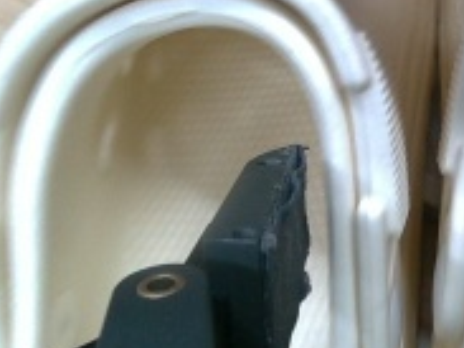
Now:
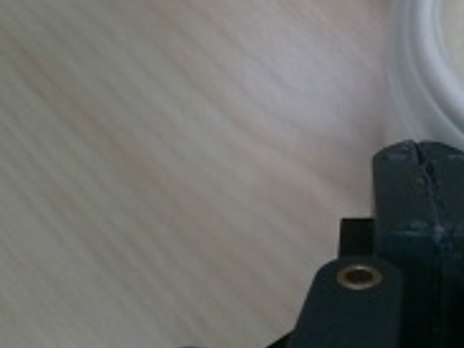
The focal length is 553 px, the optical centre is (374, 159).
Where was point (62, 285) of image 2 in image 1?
out of view
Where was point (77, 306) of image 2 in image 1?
out of view
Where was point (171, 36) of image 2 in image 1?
out of view
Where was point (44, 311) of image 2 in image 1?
out of view
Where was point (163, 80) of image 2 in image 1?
out of view
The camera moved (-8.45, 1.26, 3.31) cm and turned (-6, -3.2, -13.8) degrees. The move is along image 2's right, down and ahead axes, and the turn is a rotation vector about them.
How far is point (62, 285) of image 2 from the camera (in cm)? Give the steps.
In image 1: out of view, so can't triangulate
Depth by eye: about 15.2 cm
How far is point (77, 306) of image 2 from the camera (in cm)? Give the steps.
In image 1: out of view, so can't triangulate
Depth by eye: about 14.9 cm
